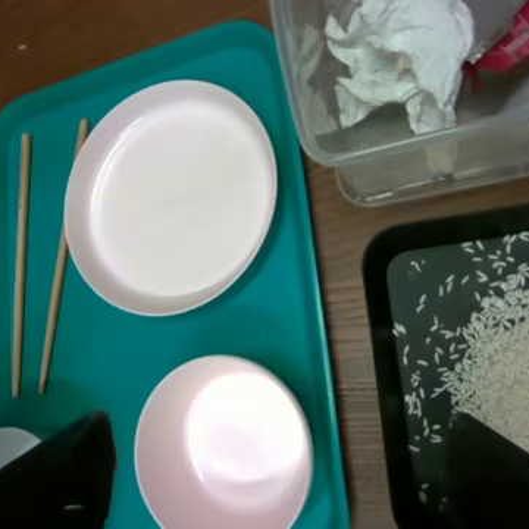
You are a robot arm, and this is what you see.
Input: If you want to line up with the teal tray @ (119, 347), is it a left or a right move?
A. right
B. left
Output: B. left
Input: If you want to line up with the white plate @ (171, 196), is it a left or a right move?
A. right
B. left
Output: B. left
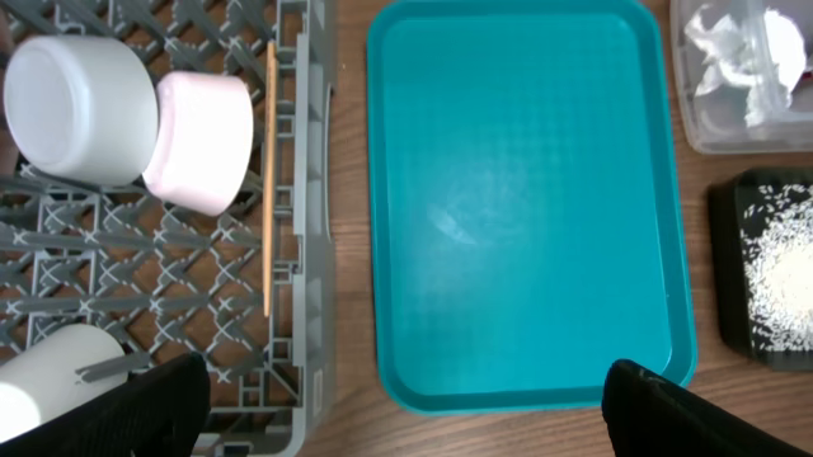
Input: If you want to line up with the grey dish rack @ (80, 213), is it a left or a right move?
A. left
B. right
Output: A. left
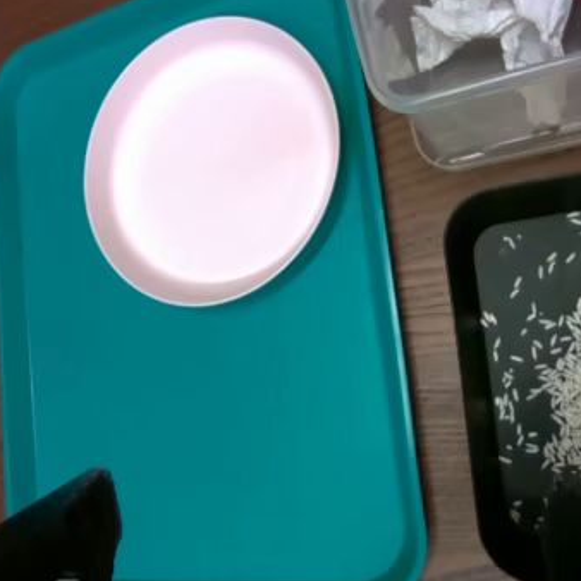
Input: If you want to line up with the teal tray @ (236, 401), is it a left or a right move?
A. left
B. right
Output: A. left
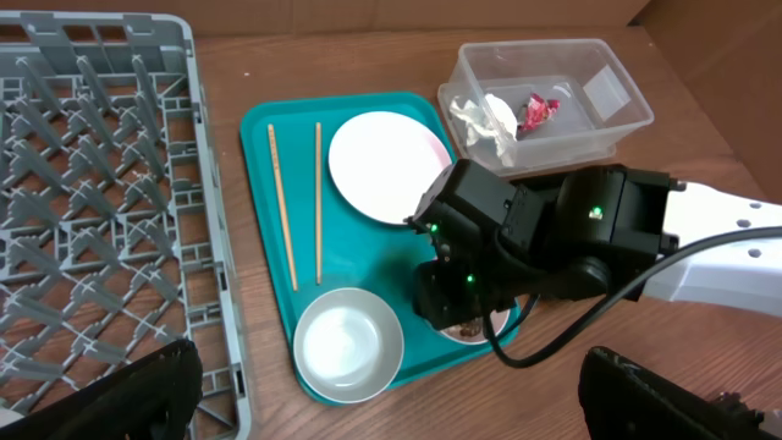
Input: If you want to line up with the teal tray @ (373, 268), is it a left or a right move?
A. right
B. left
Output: B. left
